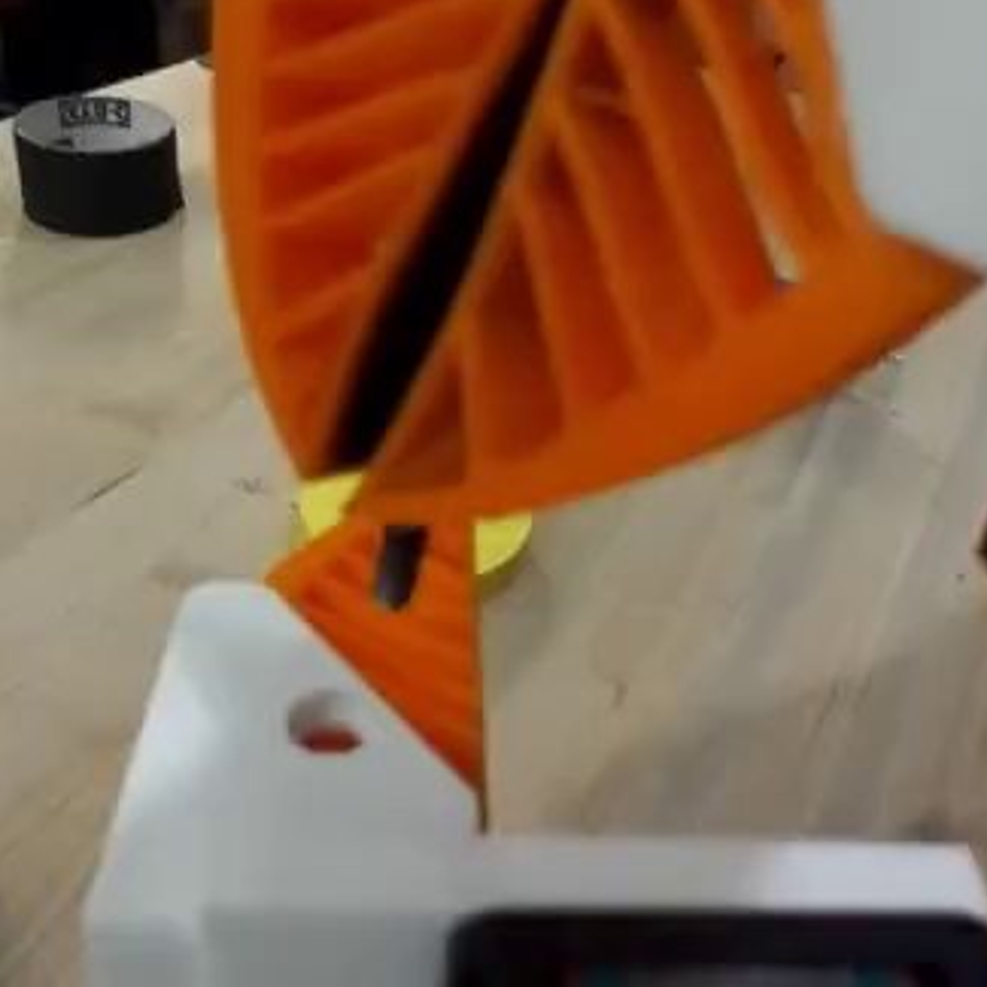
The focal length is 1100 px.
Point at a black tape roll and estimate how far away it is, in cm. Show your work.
Position in the image: (95, 138)
Endpoints: (19, 167), (177, 167)
Size in the image = 177 - 19 = 158 px
Real size ≈ 8.1 cm
Distance from the camera = focal length × real size / size in the image = 1100 × 8.1 / 158 = 56.4 cm
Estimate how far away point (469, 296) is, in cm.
11.7
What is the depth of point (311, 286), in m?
0.13
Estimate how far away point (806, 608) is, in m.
0.42
